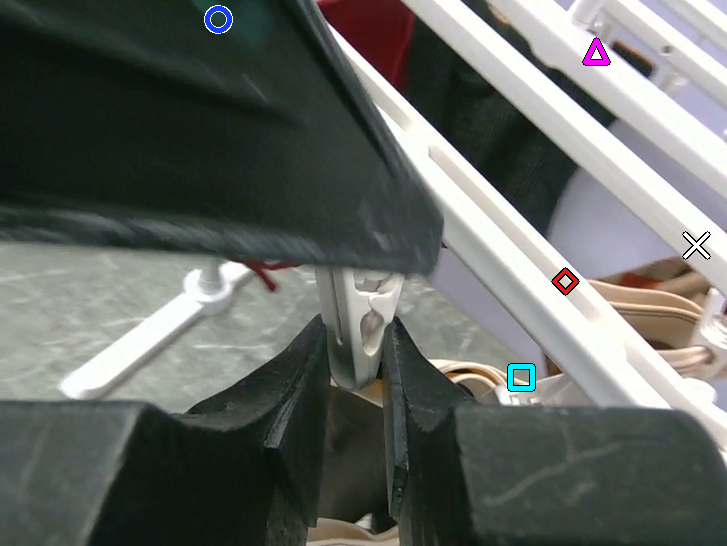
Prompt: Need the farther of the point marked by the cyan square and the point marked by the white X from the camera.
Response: the point marked by the cyan square

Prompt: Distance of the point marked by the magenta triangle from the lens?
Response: 22.1 centimeters

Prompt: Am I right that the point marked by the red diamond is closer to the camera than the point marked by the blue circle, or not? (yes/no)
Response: no

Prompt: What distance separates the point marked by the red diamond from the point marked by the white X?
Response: 9.1 centimeters

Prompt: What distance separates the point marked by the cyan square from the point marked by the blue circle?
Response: 65.7 centimeters

